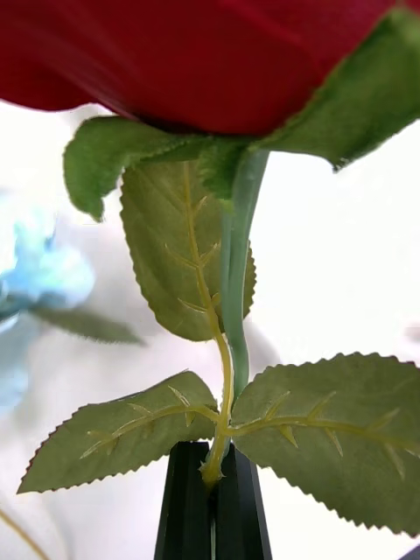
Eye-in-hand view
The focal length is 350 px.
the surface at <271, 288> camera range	9.3 in
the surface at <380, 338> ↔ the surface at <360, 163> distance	4.9 in
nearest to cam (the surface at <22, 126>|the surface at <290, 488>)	the surface at <22, 126>
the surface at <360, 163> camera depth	9.2 in
